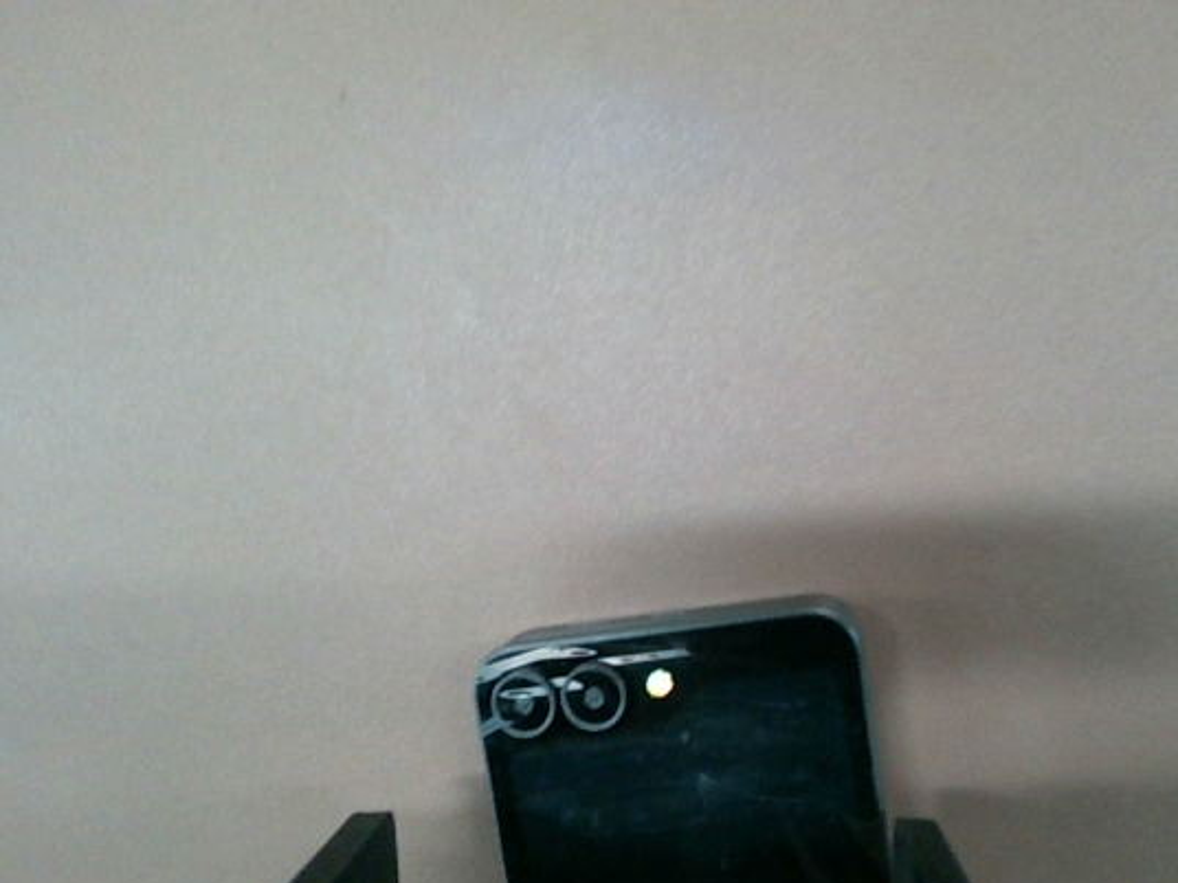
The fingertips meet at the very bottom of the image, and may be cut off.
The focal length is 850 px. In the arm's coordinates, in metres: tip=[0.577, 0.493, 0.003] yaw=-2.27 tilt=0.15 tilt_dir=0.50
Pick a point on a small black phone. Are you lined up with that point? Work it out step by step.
Small black phone: at (682, 756)
Where the gripper would land: (652, 839)
Offset right in the image ≈ 0.008 m
Offset up in the image ≈ 0.020 m
Image right, in the arm's axes = (cos(yaw), sin(yaw)) = (cos(-2.27), sin(-2.27)) = (-0.644, -0.765)
Image up, in the arm's axes = (-sin(yaw), cos(yaw)) = (0.765, -0.644)
Move = offset right * image right + offset up * image up = 0.008 * (-0.644, -0.765) + 0.020 * (0.765, -0.644) = (0.010, -0.019) m
Goal = tip + move = (0.577, 0.493) + (0.010, -0.019) = (0.587, 0.474) m
Distance to move = sqrt(0.010^2 + (-0.019)^2) = 0.021 m
Lined up (within 0.02 m)? 0.021 >= 0.02, so no
